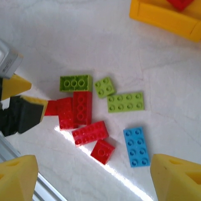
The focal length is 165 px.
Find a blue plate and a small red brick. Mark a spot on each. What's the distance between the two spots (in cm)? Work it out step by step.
Blue plate: pixel (137, 147), depth ≈ 27.0 cm
Small red brick: pixel (102, 151), depth ≈ 29.0 cm
Gap in the image plane ≈ 5.7 cm
Depth gap = 29.0 - 27.0 = 2.0 cm
Total distance = √(gap in the image plane² + depth gap²) = √(5.7² + 2.0²) = 6.0 cm
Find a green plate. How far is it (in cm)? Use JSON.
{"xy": [125, 101], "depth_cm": 29.2}
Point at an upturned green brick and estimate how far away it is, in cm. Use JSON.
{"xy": [76, 83], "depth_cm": 33.0}
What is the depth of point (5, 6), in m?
0.446
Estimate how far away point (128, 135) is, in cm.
27.3
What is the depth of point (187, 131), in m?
0.261
